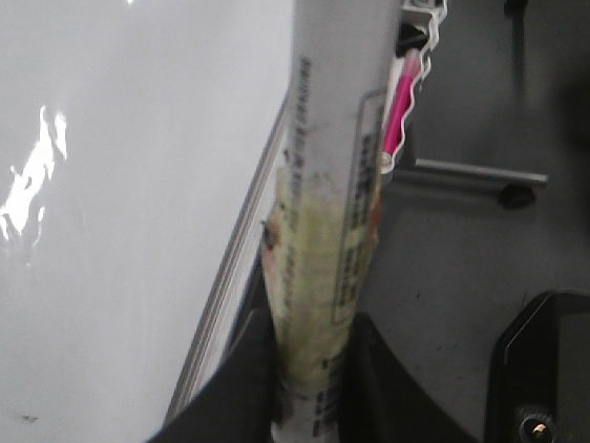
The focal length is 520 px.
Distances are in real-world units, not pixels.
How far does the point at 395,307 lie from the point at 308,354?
109.6 cm

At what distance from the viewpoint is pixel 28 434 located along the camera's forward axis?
22.2 centimetres

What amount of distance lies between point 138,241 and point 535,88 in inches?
53.42

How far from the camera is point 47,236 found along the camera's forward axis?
23.2 centimetres

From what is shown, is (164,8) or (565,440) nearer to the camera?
(164,8)

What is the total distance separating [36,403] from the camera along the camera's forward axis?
224mm

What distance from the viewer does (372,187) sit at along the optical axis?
0.076m

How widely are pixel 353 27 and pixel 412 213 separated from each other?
120.0cm

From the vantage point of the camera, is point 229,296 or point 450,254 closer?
point 229,296

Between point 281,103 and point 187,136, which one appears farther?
point 281,103

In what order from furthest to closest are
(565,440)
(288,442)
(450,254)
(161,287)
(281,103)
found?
(450,254), (565,440), (281,103), (161,287), (288,442)

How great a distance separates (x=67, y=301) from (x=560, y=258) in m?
1.164

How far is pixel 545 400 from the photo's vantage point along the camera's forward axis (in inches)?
32.93

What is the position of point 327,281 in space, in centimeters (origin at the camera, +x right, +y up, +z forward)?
(0.5, -1.0, 8.3)

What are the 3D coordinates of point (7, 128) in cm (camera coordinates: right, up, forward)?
(-12.3, 4.0, 22.6)

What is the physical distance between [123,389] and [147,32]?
0.176 meters

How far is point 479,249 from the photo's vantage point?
117.5cm

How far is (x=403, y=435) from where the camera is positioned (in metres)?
0.071

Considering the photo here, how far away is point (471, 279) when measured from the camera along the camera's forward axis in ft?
3.767

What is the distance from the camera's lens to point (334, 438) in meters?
0.111

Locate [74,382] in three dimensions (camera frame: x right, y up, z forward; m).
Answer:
(-0.096, -0.070, 0.233)

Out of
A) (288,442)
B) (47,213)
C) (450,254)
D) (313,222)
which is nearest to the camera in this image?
(313,222)

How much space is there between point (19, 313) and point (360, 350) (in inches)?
7.09
